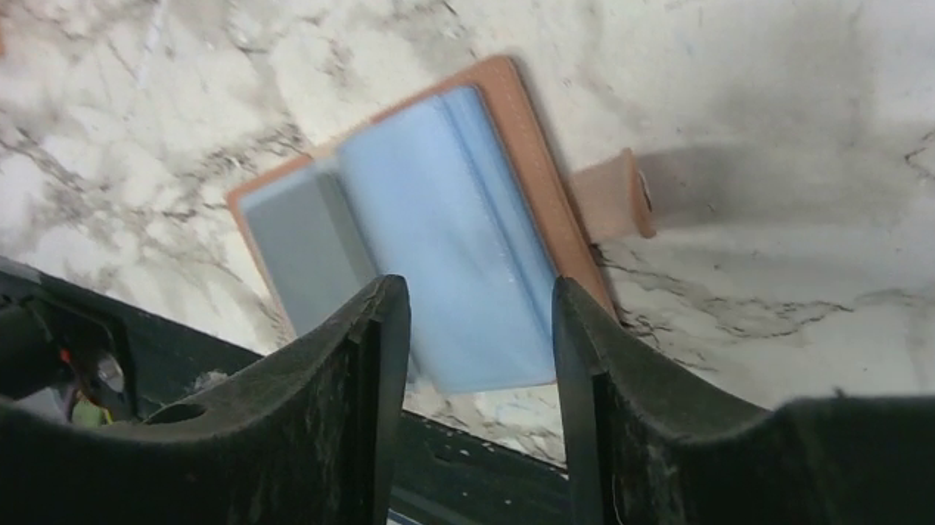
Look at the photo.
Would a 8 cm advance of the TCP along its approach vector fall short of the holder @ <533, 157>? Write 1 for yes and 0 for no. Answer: 0
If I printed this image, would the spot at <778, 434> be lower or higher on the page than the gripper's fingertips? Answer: lower
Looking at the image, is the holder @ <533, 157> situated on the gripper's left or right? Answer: right
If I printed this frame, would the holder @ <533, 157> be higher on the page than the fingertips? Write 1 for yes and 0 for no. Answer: 1
